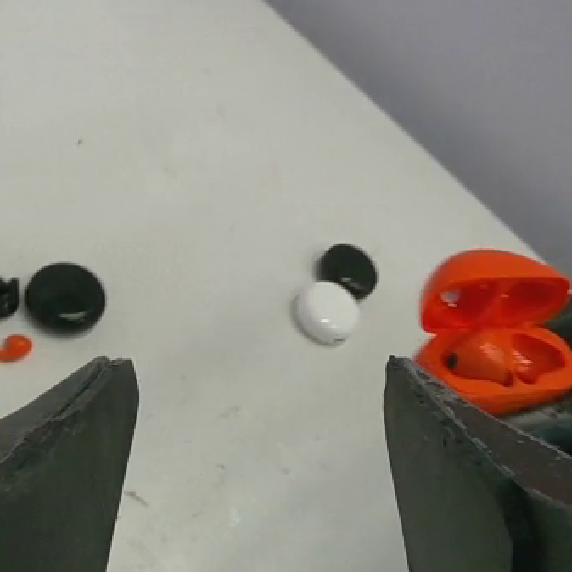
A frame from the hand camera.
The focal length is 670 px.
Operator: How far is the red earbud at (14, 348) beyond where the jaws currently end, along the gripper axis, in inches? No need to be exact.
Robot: 6 inches
